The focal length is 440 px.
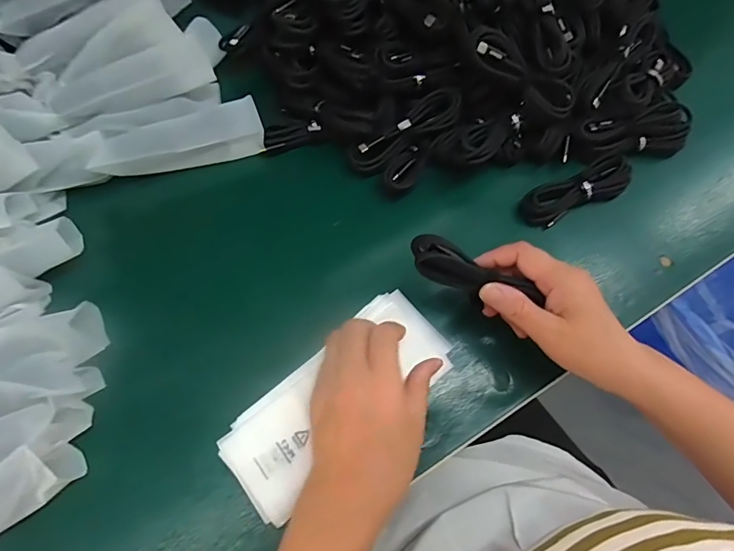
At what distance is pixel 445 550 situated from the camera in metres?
0.320

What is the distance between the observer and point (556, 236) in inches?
15.99

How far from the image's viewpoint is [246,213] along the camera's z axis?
0.453m

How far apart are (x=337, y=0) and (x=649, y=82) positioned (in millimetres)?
306

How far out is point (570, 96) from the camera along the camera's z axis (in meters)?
0.403

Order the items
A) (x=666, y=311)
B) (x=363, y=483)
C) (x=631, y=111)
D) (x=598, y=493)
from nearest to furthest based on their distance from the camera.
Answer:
(x=363, y=483) → (x=598, y=493) → (x=631, y=111) → (x=666, y=311)

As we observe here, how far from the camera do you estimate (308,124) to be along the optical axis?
0.432 metres

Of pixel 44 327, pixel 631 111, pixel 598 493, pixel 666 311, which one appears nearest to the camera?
pixel 44 327

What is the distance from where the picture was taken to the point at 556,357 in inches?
12.29

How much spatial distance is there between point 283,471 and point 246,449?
0.107ft

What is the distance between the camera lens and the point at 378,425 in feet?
0.896

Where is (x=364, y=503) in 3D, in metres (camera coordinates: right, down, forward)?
(-0.001, 0.137, 0.265)

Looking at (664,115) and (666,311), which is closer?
(664,115)

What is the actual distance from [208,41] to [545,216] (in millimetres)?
373

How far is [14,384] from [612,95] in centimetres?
55.7

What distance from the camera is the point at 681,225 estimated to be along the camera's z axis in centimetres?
41.4

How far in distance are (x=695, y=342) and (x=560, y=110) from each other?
0.779m

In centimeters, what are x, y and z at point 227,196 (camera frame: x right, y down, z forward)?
(-14.2, -8.0, 44.5)

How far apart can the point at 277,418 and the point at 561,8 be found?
0.446 m

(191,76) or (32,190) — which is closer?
(32,190)

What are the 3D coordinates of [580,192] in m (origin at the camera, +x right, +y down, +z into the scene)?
(0.199, -0.078, 0.409)

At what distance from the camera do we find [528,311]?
31.0 cm

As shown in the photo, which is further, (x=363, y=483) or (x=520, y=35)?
(x=520, y=35)
